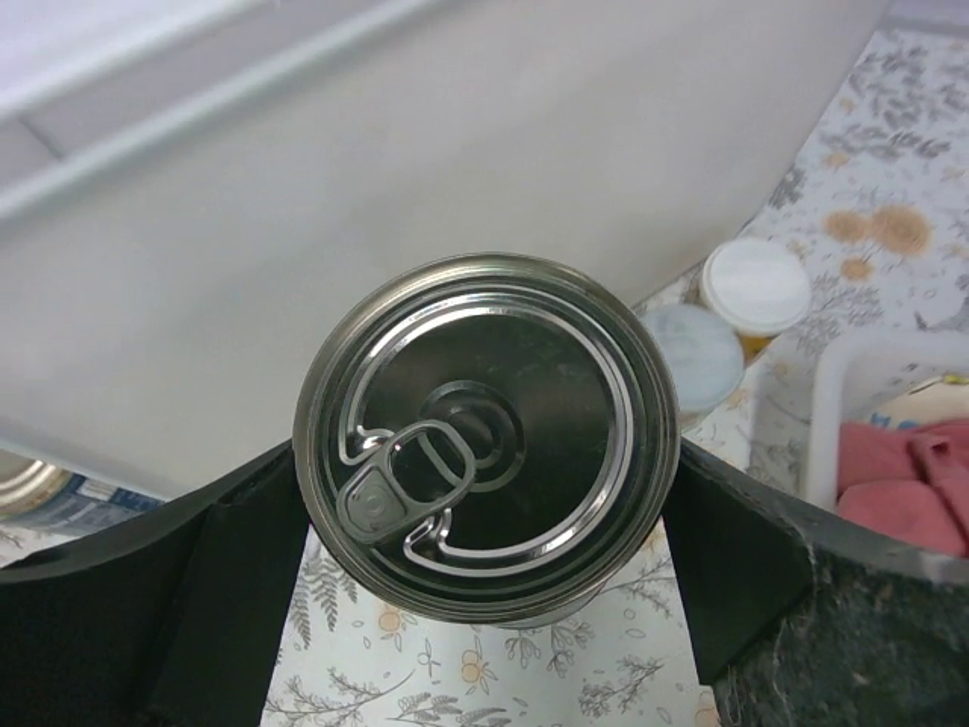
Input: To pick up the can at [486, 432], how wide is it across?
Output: 82 millimetres.
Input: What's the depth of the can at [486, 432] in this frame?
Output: 130 millimetres.
